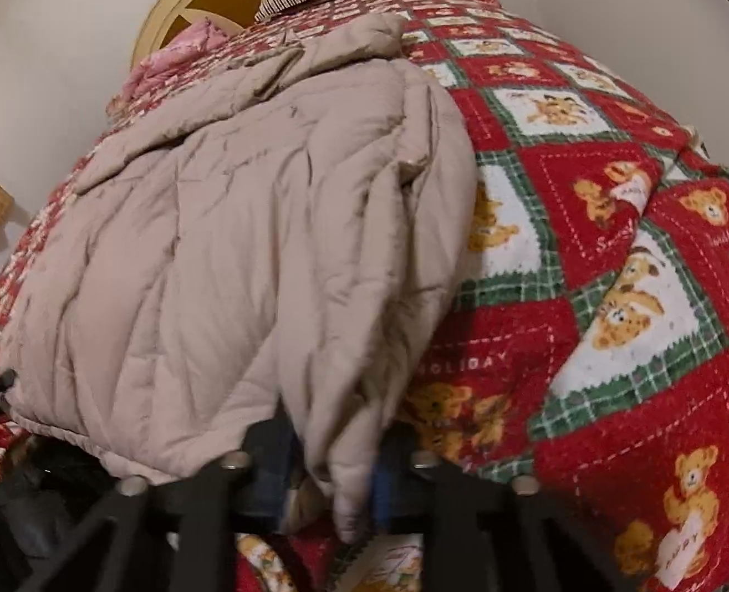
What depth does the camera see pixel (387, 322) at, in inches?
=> Its depth is about 3.7 in.
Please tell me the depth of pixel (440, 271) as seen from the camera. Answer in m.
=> The camera is 0.106 m from pixel (440, 271).
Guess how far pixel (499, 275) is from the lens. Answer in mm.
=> Close to 129 mm.
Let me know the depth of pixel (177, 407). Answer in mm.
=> It's about 115 mm away.
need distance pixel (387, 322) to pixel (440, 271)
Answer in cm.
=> Straight line: 2.6 cm.
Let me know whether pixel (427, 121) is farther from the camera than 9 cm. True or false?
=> true
